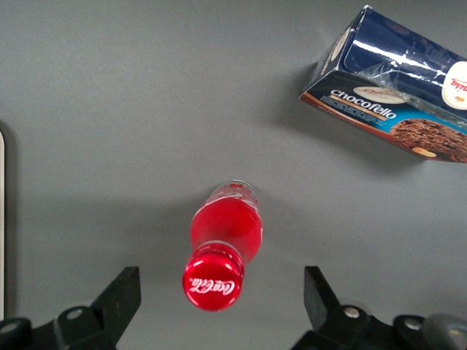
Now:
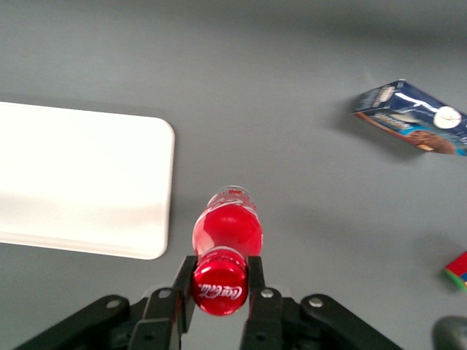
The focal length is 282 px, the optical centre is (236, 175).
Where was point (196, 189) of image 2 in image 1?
[53, 227]
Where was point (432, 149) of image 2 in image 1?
[437, 154]
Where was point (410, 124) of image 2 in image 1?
[393, 108]
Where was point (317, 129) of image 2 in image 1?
[243, 125]
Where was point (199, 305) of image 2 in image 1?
on the gripper
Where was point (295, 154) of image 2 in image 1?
[207, 169]
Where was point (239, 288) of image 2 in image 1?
moved
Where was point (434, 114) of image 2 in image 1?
[440, 78]
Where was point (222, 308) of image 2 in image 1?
moved
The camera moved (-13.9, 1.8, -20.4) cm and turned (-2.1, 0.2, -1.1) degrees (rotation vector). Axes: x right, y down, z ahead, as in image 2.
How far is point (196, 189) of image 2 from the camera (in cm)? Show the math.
Same point in image 1: (53, 227)
Lens distortion: small
Without the rotation = (53, 227) rotated by (2.1, -0.2, 1.1) degrees = (52, 213)
Shift in x = 52 - 196 = -144 px
Pixels from centre = 52 - 236 = -184 px
Depth = (focal length · move right - pixels from centre · move ahead) / shift = (282 · (-13.9) - (-184) · (-20.4)) / (-144) = (-3919.8 - 3753.6) / (-144) = -7673.4 / (-144) = 53.3 cm
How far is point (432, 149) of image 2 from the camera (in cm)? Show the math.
Same point in image 1: (437, 154)
Lens distortion: small
Without the rotation = (437, 154) rotated by (2.1, -0.2, 1.1) degrees = (437, 148)
Shift in x = 437 - 432 = 5 px, too small to triangulate
Depth by eye ≈ 47.1 cm
